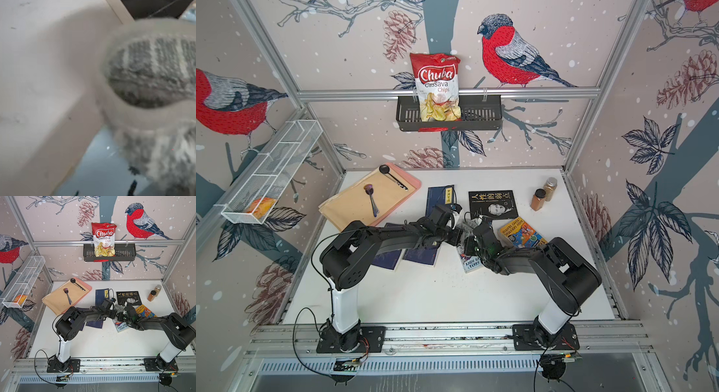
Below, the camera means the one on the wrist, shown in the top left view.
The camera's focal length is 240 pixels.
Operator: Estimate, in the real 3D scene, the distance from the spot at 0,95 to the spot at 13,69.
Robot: 1.1 centimetres.
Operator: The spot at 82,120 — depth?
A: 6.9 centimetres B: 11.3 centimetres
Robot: B
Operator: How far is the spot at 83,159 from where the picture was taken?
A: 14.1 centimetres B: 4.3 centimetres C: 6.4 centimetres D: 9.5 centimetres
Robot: D
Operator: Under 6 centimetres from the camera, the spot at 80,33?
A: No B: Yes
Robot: A
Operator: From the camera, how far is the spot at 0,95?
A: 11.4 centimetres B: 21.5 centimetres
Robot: A
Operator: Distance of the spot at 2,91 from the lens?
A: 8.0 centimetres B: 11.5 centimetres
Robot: B
